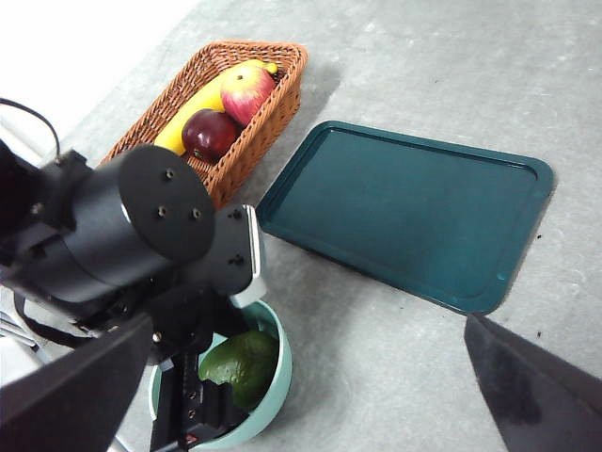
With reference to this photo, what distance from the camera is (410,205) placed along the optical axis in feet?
1.353

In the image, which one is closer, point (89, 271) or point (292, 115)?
point (89, 271)

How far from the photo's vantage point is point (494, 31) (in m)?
0.508

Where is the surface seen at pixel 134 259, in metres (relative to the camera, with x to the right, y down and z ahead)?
(-0.077, 0.015, 0.188)

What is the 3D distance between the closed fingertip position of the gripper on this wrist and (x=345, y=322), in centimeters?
25.8

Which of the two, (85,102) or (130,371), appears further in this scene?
(85,102)

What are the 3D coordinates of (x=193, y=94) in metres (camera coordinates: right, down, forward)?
(-0.163, -0.184, 0.603)

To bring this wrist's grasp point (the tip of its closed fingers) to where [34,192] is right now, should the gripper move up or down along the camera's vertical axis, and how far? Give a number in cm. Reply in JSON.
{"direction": "up", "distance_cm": 4.4}

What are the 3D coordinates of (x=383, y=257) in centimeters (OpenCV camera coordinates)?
(6.9, 3.0, 39.3)

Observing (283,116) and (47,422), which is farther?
(283,116)

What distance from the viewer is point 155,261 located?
0.190m

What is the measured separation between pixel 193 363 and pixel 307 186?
0.838 ft

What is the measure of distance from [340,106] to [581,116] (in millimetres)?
257

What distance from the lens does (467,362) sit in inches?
12.67

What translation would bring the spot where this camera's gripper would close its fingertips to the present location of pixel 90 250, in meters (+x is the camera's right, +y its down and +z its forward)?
(-0.097, -0.018, 0.064)

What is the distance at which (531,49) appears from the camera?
0.471 meters

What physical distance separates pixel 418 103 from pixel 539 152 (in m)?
0.146

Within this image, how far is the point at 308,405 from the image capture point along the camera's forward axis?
345 millimetres

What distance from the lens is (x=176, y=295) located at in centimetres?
24.0

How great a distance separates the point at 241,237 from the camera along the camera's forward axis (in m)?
0.270

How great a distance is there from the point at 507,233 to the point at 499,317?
0.075 metres

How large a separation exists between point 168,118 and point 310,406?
423 millimetres

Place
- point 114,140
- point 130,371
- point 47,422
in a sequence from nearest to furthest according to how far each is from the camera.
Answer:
point 47,422 → point 130,371 → point 114,140

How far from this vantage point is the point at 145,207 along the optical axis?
0.614 feet

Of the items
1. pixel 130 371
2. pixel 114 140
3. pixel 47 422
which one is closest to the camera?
pixel 47 422

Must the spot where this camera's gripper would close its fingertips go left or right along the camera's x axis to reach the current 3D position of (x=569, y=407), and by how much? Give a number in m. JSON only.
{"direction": "right", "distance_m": 0.048}

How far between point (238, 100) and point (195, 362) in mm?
330
